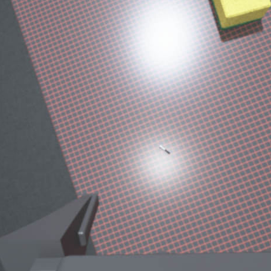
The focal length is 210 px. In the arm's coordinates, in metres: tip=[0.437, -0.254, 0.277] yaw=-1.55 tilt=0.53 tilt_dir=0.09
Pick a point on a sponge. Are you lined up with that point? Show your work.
Sponge: at (238, 2)
Where the gripper would land: (170, 178)
Error right in the picture ≈ 0.107 m
Error up in the picture ≈ 0.253 m
Picture right, in the arm's axes = (cos(yaw), sin(yaw)) = (cos(-1.55), sin(-1.55)) = (0.021, -1.000)
Picture up, in the arm's axes = (-sin(yaw), cos(yaw)) = (1.000, 0.021)
Move = error right × picture right + error up × picture up = 0.107 × (0.021, -1.000) + 0.253 × (1.000, 0.021) = (0.255, -0.102) m
Target = tip + move = (0.437, -0.254) + (0.255, -0.102) = (0.692, -0.356) m
Length of the move = √(0.255² + (-0.102)²) = 0.275 m
Lined up (within 0.02 m)? 0.275 ≥ 0.02, so no
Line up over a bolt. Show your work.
Bolt: at (164, 149)
Where the gripper would land: (170, 178)
Error right in the picture ≈ -0.008 m
Error up in the picture ≈ 0.045 m
Picture right, in the arm's axes = (cos(yaw), sin(yaw)) = (cos(-1.55), sin(-1.55)) = (0.021, -1.000)
Picture up, in the arm's axes = (-sin(yaw), cos(yaw)) = (1.000, 0.021)
Move = error right × picture right + error up × picture up = -0.008 × (0.021, -1.000) + 0.045 × (1.000, 0.021) = (0.045, 0.009) m
Target = tip + move = (0.437, -0.254) + (0.045, 0.009) = (0.482, -0.245) m
Length of the move = √(0.045² + 0.009²) = 0.046 m
Lined up before moving (within 0.02 m)? 0.046 ≥ 0.02, so no
